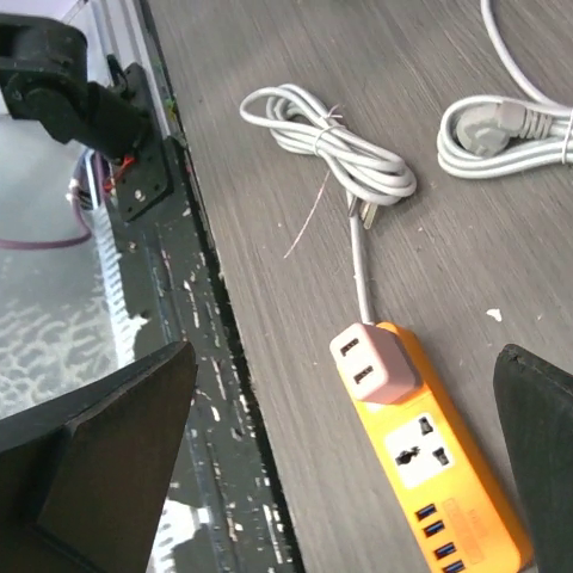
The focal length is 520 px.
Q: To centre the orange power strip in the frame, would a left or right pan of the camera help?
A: right
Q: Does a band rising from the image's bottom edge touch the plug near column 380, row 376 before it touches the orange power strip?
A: no
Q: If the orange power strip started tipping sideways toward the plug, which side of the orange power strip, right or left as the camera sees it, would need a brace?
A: left
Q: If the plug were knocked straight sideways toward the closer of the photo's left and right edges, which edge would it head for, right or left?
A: right
